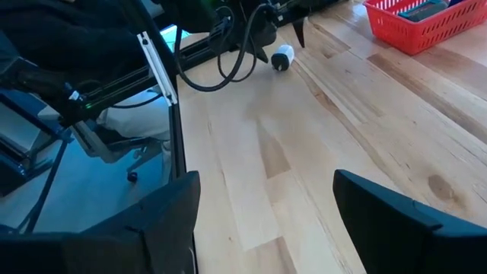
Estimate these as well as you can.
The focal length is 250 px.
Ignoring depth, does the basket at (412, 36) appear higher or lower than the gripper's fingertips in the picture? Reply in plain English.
The basket at (412, 36) is higher in the picture.
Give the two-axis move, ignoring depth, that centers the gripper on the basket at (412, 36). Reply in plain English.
Needs 8.2 inches right and 2.6 inches up to point at the basket.
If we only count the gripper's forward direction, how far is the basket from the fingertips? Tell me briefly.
10.2 inches.
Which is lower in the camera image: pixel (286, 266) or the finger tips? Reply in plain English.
Pixel (286, 266) is lower in the camera image.
